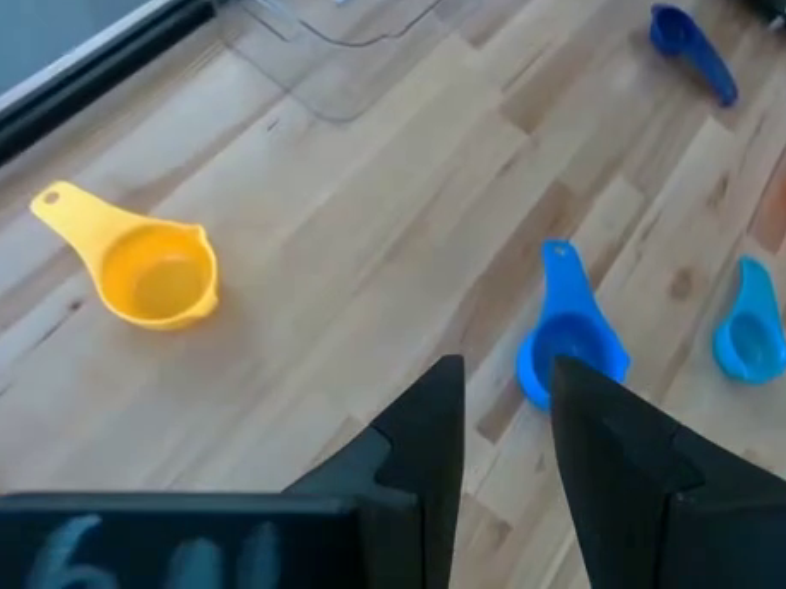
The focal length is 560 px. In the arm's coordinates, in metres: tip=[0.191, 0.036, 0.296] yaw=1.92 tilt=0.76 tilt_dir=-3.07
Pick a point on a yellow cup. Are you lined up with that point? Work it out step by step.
Yellow cup: pixel (151, 273)
Going straight down, the gripper lands at: (368, 472)
Error right in the picture ~ -0.162 m
Error up in the picture ~ 0.133 m
Picture right, in the arm's axes = (cos(yaw), sin(yaw)) = (cos(1.92), sin(1.92)) = (-0.342, 0.940)
Picture up, in the arm's axes = (-sin(yaw), cos(yaw)) = (-0.940, -0.342)
Move = error right * picture right + error up * picture up = -0.162 * (-0.342, 0.940) + 0.133 * (-0.940, -0.342) = (-0.070, -0.198) m
New position = tip + move = (0.191, 0.036) + (-0.070, -0.198) = (0.121, -0.162) m
Distance to move = sqrt((-0.070)**2 + (-0.198)**2) = 0.210 m
Lined up (within 0.02 m)? 0.210 >= 0.02, so no
